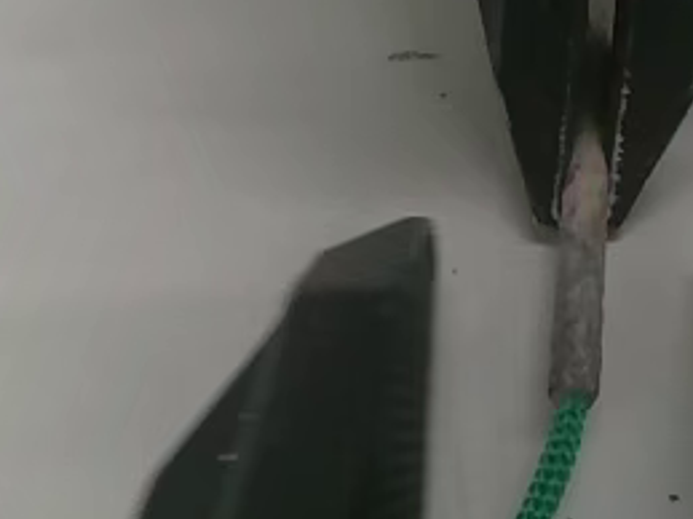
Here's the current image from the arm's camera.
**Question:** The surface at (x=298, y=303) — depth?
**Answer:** 3.0in from the camera.

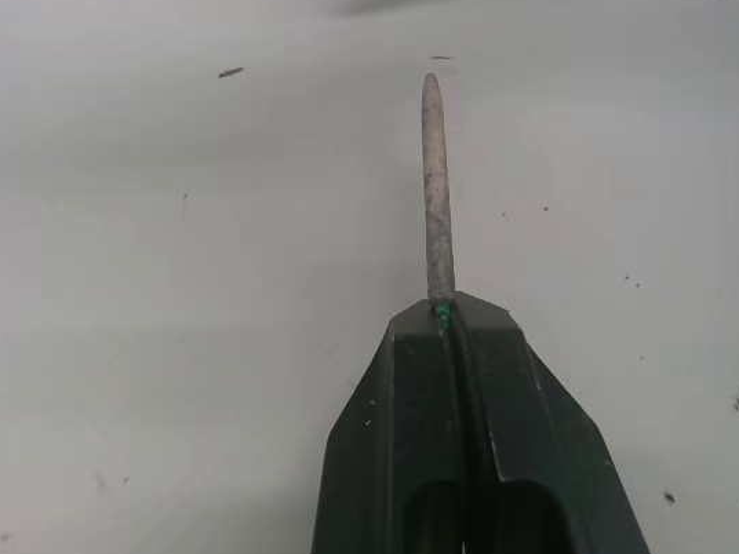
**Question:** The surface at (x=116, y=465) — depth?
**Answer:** 4.4in from the camera.

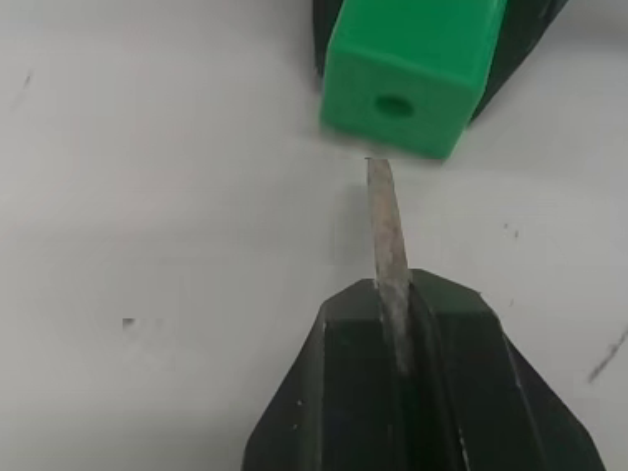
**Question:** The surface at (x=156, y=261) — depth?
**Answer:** 5.1in from the camera.

